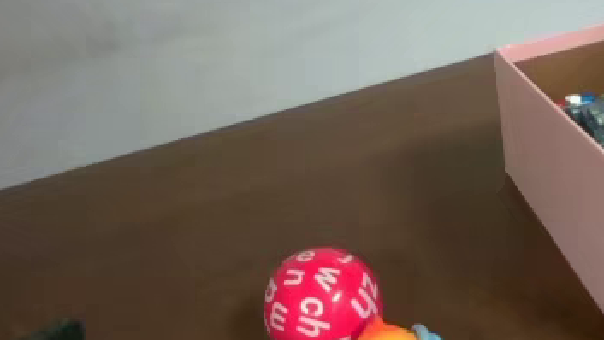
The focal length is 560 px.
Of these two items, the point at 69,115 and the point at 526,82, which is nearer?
the point at 526,82

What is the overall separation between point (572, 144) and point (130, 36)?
471 millimetres

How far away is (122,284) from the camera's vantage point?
444 mm

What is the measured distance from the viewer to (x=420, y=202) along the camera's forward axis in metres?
0.421

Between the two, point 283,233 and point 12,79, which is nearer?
point 283,233

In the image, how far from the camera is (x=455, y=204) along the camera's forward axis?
1.333ft

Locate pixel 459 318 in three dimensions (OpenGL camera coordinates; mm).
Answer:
(91, -86, -316)

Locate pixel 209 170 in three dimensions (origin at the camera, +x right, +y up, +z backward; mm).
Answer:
(-90, 1, -568)

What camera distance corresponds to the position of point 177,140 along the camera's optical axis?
0.651 metres

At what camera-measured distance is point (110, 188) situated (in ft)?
1.945

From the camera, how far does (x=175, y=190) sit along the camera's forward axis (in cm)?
54.9

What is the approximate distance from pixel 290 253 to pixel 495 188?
0.161 metres

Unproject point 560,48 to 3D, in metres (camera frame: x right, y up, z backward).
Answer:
(0.177, 0.083, -0.361)

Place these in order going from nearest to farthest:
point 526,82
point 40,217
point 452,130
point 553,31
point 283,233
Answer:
point 526,82 < point 283,233 < point 452,130 < point 40,217 < point 553,31

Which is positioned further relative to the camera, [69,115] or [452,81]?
[69,115]

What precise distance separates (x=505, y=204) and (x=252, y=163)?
0.841 ft

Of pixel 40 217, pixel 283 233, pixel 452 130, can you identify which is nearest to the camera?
pixel 283 233

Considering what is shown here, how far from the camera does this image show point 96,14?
0.582 m

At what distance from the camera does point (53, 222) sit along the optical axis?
1.850 feet

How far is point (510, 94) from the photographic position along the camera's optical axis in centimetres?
35.1

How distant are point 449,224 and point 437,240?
18mm

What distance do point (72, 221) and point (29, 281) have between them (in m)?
0.083

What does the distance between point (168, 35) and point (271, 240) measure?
11.00 inches
